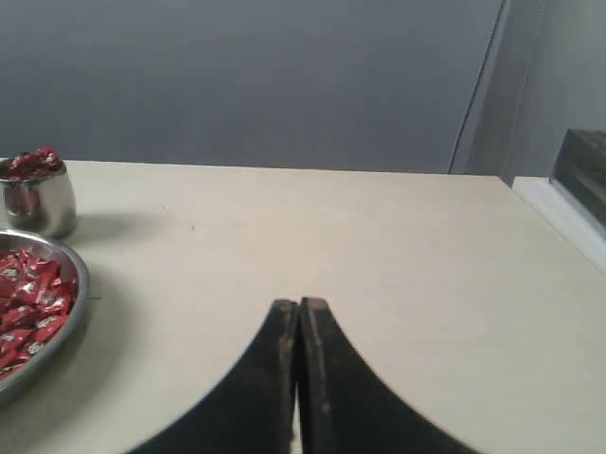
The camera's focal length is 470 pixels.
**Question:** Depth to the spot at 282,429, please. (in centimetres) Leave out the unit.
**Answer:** 6.4

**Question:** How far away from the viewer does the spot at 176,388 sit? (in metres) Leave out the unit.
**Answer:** 0.339

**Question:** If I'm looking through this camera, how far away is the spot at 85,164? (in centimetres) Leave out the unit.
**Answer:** 66.0

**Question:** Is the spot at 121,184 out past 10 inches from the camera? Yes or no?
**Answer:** Yes

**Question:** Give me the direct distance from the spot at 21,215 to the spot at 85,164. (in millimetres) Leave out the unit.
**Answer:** 224

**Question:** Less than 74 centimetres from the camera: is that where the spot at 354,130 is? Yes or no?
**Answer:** No

